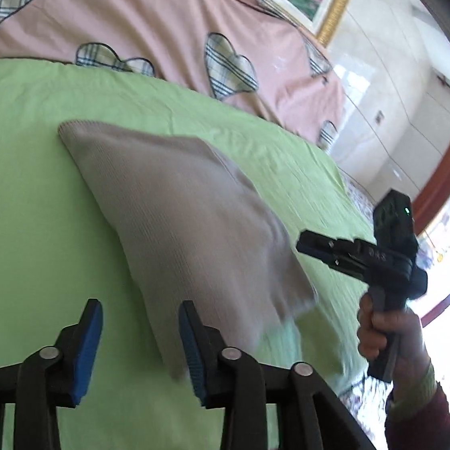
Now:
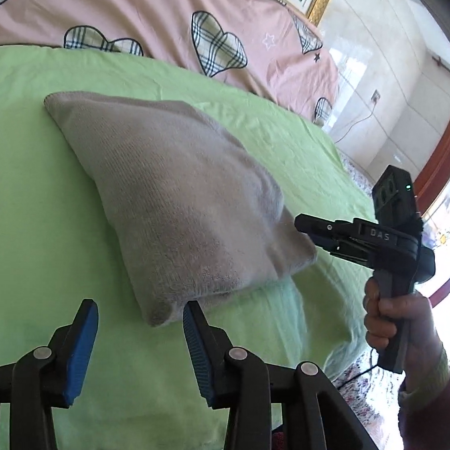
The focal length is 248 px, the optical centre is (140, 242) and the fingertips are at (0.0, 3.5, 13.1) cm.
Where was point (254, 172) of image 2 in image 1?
[265, 219]
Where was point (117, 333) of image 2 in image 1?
[139, 385]
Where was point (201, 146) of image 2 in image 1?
[216, 195]
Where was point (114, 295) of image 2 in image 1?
[135, 344]
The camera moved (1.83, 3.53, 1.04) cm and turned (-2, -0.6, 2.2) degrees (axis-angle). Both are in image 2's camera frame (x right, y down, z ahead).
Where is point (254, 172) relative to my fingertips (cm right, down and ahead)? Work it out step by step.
Same point in image 1: (265, 219)
Lens distortion: too large to triangulate
Estimated depth ≈ 24.2 cm
Right of the camera ≈ 12.4 cm
Down from the camera ≈ -7.6 cm
Offset = (right, down, depth) - fingertips = (12.4, -7.6, 24.2) - (0.0, 3.5, 13.1) = (12.4, -11.1, 11.1) cm
Between the fingers? no
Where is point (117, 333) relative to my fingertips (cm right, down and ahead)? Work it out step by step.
Same point in image 1: (139, 385)
Lens distortion: too large to triangulate
Estimated depth ≈ 14.3 cm
Right of the camera ≈ -1.4 cm
Down from the camera ≈ 5.5 cm
Offset = (right, down, depth) - fingertips = (-1.4, 5.5, 14.3) - (0.0, 3.5, 13.1) = (-1.4, 2.0, 1.2) cm
Between the fingers? no
